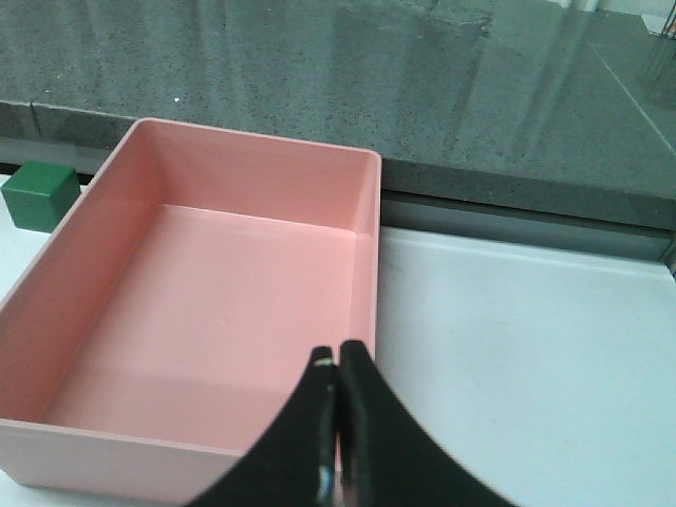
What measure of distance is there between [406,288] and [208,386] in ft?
0.710

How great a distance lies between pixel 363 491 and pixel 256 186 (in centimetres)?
49.2

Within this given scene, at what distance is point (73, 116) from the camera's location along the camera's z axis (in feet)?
1.709

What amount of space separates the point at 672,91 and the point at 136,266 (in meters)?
0.764

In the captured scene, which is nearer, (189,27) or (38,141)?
(38,141)

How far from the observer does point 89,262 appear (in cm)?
42.6

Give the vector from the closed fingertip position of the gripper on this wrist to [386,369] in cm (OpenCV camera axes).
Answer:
(4.2, 7.9, 33.4)

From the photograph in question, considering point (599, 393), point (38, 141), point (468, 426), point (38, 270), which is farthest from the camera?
point (38, 141)

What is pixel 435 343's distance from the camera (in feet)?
1.569

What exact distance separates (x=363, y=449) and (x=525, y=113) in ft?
2.100

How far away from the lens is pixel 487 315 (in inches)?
20.16

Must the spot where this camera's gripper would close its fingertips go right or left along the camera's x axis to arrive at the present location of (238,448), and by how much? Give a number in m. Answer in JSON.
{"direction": "left", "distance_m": 0.072}

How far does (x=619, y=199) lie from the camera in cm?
54.4

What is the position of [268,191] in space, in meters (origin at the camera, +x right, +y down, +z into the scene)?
(-0.069, -0.052, 0.545)

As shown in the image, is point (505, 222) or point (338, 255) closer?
point (338, 255)

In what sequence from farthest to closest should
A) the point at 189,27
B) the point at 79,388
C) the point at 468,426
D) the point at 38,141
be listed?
the point at 189,27
the point at 38,141
the point at 468,426
the point at 79,388

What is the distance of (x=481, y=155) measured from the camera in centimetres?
55.2

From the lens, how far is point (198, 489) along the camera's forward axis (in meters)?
0.316

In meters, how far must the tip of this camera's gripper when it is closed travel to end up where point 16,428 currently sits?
0.243

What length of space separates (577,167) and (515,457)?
0.313 meters

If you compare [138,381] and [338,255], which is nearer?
[138,381]

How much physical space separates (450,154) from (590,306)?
0.213 meters

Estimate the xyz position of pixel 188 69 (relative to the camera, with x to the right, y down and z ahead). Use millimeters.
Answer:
(-171, -202, 614)

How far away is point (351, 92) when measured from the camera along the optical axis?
62.6 cm

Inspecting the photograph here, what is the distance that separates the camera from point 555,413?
440 mm

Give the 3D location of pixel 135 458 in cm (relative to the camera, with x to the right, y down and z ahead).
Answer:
(-11.0, 12.1, 29.1)

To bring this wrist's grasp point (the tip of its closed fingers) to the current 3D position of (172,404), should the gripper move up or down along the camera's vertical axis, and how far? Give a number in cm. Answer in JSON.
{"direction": "down", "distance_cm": 9.1}
